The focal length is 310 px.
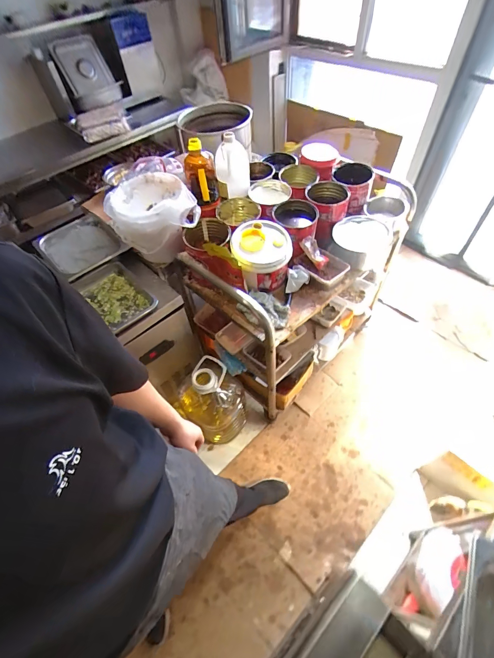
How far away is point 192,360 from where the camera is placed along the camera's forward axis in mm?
1485

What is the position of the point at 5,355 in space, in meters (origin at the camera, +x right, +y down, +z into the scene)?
(-0.164, 0.018, 0.212)

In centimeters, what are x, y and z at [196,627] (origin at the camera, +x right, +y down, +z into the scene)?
(-20.1, 118.3, 124.1)

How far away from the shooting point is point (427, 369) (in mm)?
1771

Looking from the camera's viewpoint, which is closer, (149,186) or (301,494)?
(149,186)

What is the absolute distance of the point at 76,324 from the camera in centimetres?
29.2

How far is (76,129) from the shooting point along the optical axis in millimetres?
1638

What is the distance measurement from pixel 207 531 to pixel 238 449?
95.4 cm

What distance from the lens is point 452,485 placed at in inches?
50.81

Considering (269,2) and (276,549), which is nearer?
(276,549)

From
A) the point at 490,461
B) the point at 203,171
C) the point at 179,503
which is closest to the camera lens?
the point at 179,503

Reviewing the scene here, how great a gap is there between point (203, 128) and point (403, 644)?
1718 mm

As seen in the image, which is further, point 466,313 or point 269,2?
point 466,313

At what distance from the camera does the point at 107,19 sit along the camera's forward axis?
152.1 cm

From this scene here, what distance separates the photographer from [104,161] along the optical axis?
2027mm

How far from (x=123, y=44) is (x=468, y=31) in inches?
62.54

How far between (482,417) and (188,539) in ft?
5.135

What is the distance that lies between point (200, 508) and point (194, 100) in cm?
223.4

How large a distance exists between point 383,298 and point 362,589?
1743 mm

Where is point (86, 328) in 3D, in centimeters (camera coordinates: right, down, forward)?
(-15.7, 0.0, 30.6)

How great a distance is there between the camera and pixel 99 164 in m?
1.971

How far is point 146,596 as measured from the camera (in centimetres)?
37.9

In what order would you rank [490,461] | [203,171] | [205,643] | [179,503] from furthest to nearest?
[490,461] > [205,643] > [203,171] > [179,503]
